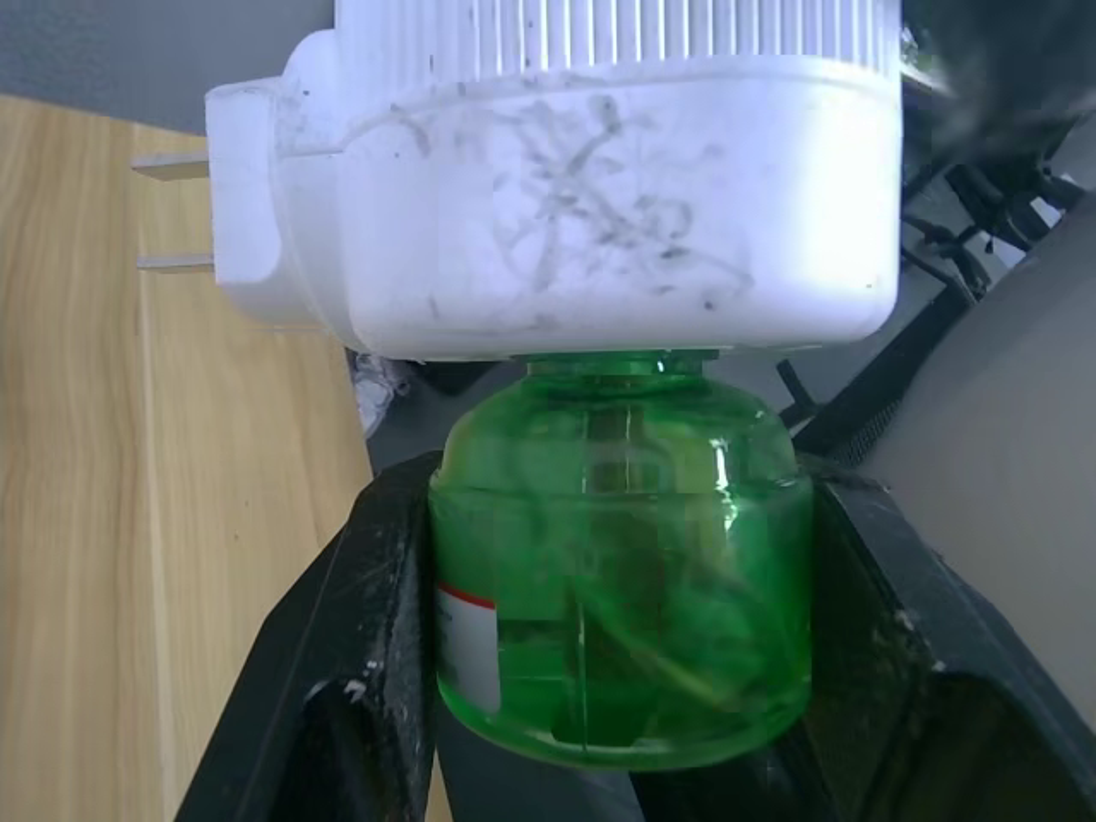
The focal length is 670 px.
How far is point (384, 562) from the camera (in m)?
0.067
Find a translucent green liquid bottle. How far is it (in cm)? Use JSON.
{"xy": [622, 497], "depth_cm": 6.5}
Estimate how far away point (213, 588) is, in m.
0.273
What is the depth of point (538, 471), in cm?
6.7
